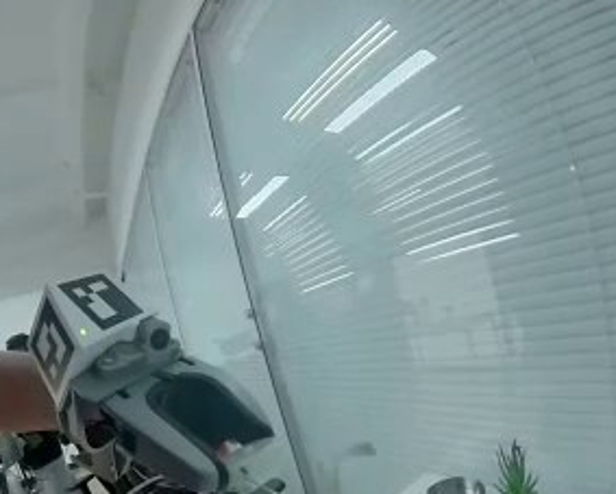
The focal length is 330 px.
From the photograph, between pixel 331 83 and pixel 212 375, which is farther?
pixel 331 83

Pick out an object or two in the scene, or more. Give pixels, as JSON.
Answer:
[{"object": "very thin tape", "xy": [334, 492]}]

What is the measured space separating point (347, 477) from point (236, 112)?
113.7cm

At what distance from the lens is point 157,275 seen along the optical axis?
85.42 inches

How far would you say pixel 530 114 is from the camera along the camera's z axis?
40.9cm

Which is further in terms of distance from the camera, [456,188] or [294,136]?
[294,136]

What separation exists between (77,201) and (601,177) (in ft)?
17.423

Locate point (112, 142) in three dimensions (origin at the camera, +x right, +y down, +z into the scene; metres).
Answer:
(-2.026, -1.184, 3.322)

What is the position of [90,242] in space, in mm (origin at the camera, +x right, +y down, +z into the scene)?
(-3103, -213, 4401)

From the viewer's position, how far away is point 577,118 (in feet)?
1.174

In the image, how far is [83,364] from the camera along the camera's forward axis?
198mm

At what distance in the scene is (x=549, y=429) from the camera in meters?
0.360

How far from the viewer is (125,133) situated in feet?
8.740

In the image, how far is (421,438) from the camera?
1.786 feet

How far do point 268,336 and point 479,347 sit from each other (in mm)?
668

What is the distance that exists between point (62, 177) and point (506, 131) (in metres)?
4.723

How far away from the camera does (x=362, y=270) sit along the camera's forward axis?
2.187 feet

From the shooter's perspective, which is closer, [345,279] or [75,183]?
[345,279]
